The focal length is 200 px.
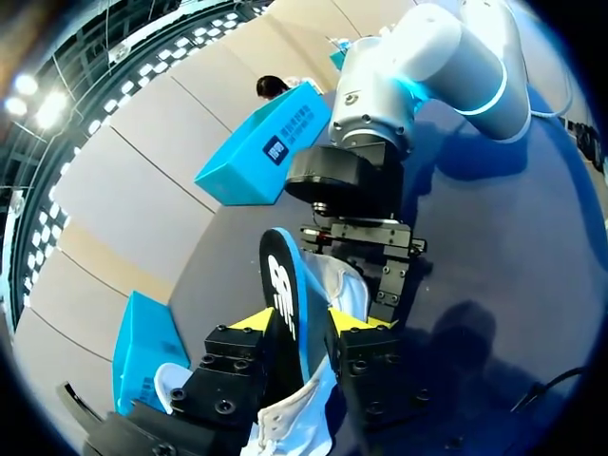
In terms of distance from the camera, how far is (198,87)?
4.762ft

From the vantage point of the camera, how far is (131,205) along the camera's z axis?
1208 millimetres

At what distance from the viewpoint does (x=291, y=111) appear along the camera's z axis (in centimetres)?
43.8

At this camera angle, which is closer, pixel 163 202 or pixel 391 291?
pixel 391 291

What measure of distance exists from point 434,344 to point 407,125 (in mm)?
209

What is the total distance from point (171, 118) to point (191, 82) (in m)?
0.49

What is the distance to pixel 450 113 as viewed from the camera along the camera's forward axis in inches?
10.28

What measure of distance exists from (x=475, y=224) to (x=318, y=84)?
2.77 m

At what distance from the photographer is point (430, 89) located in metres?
0.13

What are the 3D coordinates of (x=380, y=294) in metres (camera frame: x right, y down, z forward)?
(0.062, 0.050, 0.147)

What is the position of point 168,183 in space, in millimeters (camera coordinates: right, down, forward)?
(-1177, -429, 1448)

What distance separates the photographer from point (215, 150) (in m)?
1.75

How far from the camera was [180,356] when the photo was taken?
31.7cm

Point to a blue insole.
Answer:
(283, 286)

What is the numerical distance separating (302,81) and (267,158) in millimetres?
1492

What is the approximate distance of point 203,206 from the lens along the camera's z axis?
173.1 cm

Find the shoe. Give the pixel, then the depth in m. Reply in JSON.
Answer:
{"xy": [337, 286], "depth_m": 0.133}

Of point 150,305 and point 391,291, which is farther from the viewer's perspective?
point 150,305

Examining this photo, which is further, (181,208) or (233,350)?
(181,208)
